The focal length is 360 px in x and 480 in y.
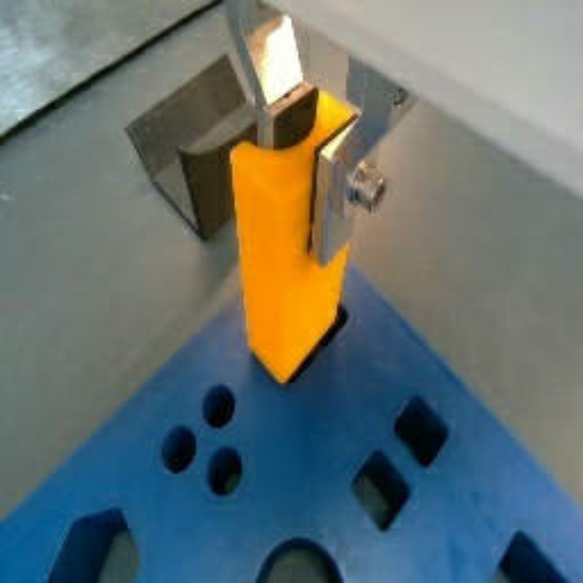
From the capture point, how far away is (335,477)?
0.595 feet

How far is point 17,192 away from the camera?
33.9cm

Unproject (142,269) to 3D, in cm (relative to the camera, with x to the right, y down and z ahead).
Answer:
(-11.9, -1.5, 29.8)

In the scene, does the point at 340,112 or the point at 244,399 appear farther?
the point at 244,399

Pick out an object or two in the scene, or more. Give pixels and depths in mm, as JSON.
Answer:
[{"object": "blue board", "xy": [251, 490], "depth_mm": 180}]

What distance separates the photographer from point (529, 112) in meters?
0.058

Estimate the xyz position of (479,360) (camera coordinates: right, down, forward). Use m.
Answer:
(0.142, 0.037, 0.258)

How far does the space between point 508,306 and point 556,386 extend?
2.06 inches

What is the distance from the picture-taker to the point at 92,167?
351 mm

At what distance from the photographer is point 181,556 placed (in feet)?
0.552

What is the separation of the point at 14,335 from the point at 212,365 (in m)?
0.182

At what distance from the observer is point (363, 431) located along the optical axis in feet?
0.624

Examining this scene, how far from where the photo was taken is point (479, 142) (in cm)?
35.4

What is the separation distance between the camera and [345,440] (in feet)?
0.619

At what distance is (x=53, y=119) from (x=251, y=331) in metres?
0.340

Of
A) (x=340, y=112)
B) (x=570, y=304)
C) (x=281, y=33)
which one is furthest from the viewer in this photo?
(x=570, y=304)

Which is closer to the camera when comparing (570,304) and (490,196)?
(570,304)

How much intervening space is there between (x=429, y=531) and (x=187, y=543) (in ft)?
0.381
